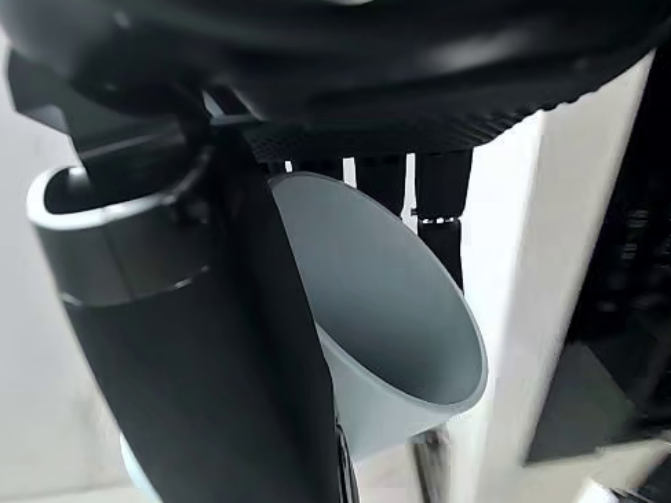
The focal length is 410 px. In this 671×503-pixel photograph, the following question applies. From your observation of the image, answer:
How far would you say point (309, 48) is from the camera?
0.163ft

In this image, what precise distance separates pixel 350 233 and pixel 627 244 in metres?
0.185

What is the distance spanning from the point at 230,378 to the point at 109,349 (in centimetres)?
1.8

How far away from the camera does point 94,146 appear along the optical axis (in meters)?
0.055

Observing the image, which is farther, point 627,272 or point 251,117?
point 627,272

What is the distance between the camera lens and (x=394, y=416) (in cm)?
9.5

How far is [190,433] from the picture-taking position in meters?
0.065

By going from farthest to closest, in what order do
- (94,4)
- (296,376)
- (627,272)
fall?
(627,272), (296,376), (94,4)

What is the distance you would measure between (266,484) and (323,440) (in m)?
0.013

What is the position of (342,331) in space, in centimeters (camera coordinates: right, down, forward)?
(0.2, 3.0, 15.1)

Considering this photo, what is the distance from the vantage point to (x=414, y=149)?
9.7 centimetres

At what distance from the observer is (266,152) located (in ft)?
0.317

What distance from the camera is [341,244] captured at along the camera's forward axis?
149mm

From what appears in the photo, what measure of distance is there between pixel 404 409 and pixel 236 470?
0.042 meters

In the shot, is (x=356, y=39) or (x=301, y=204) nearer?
(x=356, y=39)

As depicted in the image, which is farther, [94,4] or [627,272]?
[627,272]

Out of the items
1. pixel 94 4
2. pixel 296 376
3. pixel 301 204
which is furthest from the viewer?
pixel 301 204

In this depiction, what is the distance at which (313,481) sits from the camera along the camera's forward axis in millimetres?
76

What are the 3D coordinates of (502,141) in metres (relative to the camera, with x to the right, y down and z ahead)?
(0.091, -0.060, 0.233)

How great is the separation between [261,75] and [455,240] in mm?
138

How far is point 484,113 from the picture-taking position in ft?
0.221

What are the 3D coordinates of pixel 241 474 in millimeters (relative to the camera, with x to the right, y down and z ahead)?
(-16, 39, 69)
